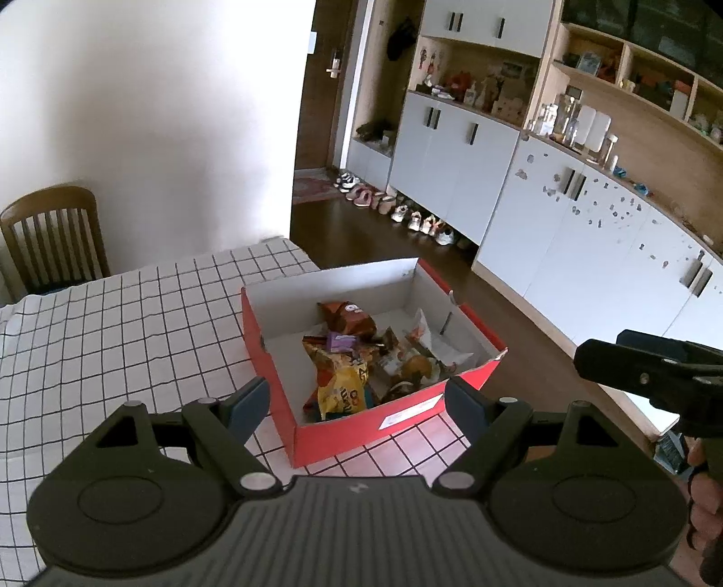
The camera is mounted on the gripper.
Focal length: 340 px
- If I drew a straight line from the spot at (x=453, y=117) to the spot at (x=177, y=309), how long would it be, in m?
- The real-world distance between the spot at (x=453, y=117) and the spot at (x=177, y=309) is approximately 2.07m.
- So how far away from us is the spot at (x=102, y=394) in this picture, in m?
- The spot at (x=102, y=394) appears at a camera distance of 0.36m.
- From the camera's point of view, which is nearer: the spot at (x=344, y=32) or the spot at (x=485, y=131)?
- In this photo, of the spot at (x=344, y=32) and the spot at (x=485, y=131), the one closer to the camera is the spot at (x=485, y=131).
